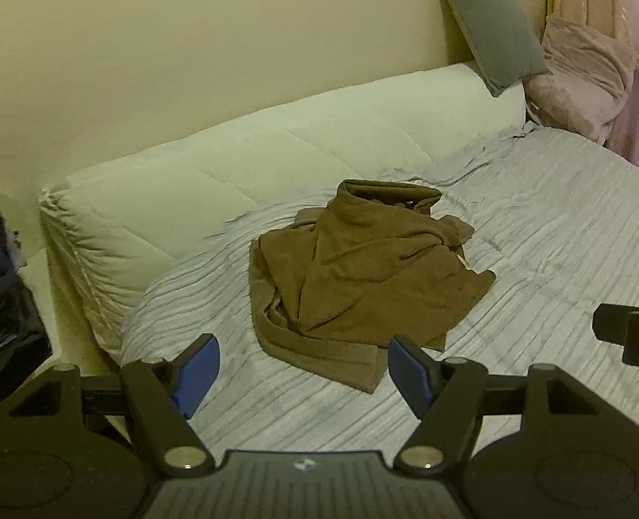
Question: Which is the far one, the spot at x=245, y=352 or the cream quilted bolster near x=257, y=147? Answer "null" if you can't see it.
Answer: Probably the cream quilted bolster near x=257, y=147.

Question: Find the depth of the bed near x=583, y=234. (Unit: centimetres) No need to be exact. Answer "null" if you can't see it.
Answer: Its depth is about 76 cm.

Question: In this image, which is closer: the spot at x=312, y=49 or the plain cream wall near x=203, y=6? Answer "null" if you can't see it.
Answer: The plain cream wall near x=203, y=6, I think.

Question: Which is farther from the spot the photo was taken from, the spot at x=383, y=86 or the spot at x=308, y=251?
Answer: The spot at x=383, y=86, I'd say.

